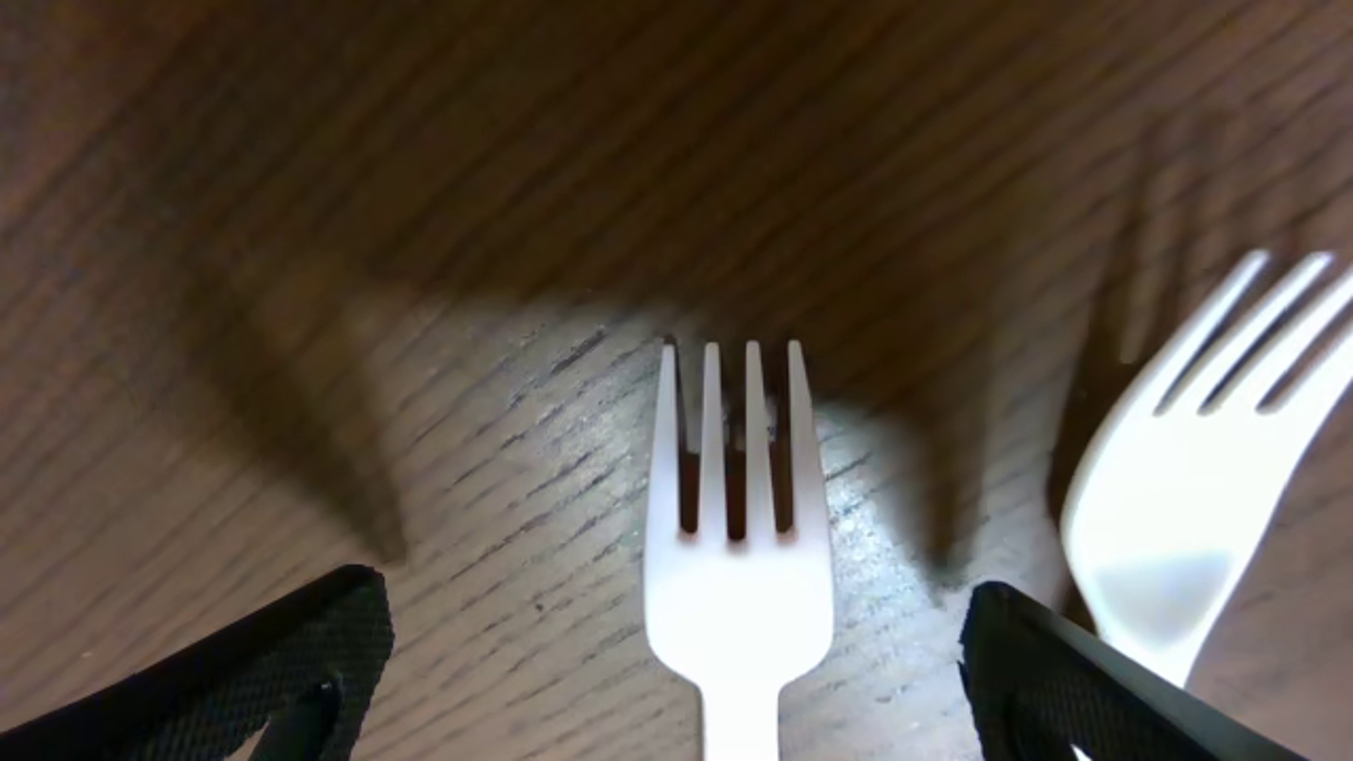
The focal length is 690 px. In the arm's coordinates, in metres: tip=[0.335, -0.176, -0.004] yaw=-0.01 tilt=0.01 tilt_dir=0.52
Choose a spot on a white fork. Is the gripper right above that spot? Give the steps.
White fork: at (738, 603)
Going straight down, the gripper lands at: (668, 629)
Offset right in the image ≈ 0.009 m
Offset up in the image ≈ 0.007 m
Image right, in the arm's axes = (cos(yaw), sin(yaw)) = (cos(-0.01), sin(-0.01)) = (1.000, -0.010)
Image up, in the arm's axes = (-sin(yaw), cos(yaw)) = (0.010, 1.000)
Move = offset right * image right + offset up * image up = 0.009 * (1.000, -0.010) + 0.007 * (0.010, 1.000) = (0.009, 0.007) m
Goal = tip + move = (0.335, -0.176) + (0.009, 0.007) = (0.344, -0.169) m
Length of the move = sqrt(0.009^2 + 0.007^2) = 0.011 m
Lined up (within 0.02 m)? 0.011 < 0.02, so yes
